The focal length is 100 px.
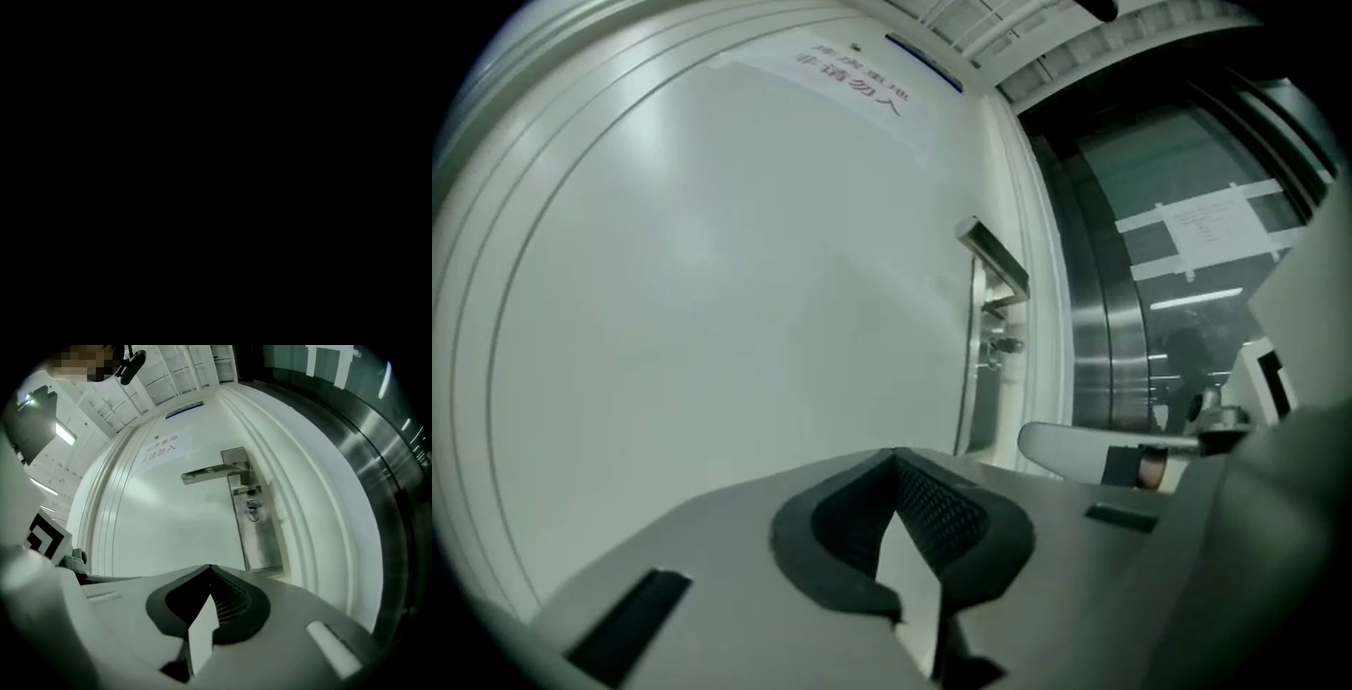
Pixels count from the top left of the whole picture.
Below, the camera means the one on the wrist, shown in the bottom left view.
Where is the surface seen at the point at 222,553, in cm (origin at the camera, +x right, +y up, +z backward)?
(1.5, -7.7, -19.2)

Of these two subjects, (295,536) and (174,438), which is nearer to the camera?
(295,536)

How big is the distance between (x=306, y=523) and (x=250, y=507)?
106 millimetres

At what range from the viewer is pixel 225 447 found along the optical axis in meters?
0.28

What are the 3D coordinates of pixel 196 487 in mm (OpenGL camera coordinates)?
(-50, 70, -254)

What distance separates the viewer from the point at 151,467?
33.1 centimetres

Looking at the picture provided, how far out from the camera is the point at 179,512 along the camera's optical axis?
0.24 metres

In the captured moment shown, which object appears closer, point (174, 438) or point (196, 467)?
point (196, 467)

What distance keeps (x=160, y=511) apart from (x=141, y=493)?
5.10 inches

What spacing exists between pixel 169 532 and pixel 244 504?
0.601 feet

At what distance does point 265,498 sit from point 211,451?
8.73 inches

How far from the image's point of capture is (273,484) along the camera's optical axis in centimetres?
18.4

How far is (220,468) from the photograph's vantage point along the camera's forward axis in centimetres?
17.1

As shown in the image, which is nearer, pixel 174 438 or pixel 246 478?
pixel 246 478

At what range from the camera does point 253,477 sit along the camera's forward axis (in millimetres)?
206

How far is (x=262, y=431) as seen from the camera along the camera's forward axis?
221 mm

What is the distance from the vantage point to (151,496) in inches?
11.12
